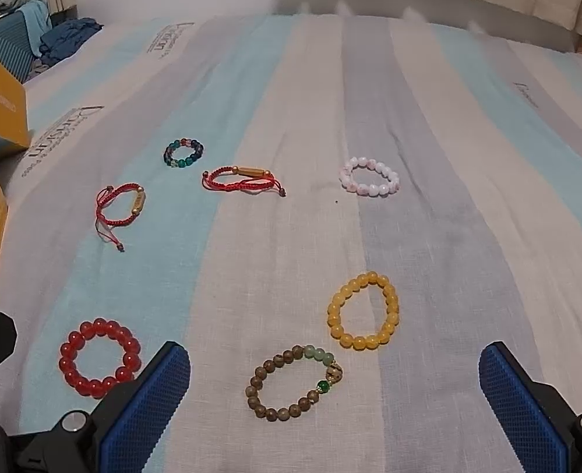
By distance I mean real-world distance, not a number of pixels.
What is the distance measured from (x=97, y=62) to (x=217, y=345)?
1.005 meters

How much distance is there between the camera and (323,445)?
203mm

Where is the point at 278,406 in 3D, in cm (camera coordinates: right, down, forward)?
(-1.1, 11.4, 22.3)

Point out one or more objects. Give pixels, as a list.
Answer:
- brown wooden bead bracelet (295, 384)
- yellow bead bracelet (364, 311)

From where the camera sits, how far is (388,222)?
351mm

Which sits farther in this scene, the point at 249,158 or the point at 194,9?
the point at 194,9

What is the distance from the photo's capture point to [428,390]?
0.743 feet

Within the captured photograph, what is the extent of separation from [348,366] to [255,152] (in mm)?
300

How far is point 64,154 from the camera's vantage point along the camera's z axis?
47.6 centimetres

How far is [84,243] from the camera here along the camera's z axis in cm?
33.2

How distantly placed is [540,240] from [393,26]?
3.078ft

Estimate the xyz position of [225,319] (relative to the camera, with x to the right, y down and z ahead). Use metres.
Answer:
(-0.053, 0.064, 0.274)

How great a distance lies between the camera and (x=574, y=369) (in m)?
0.219

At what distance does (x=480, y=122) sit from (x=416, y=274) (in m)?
0.414

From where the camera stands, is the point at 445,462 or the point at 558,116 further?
the point at 558,116

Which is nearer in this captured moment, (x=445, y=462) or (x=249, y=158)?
(x=445, y=462)

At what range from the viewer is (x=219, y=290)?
0.293m

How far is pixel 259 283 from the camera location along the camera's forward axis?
299mm
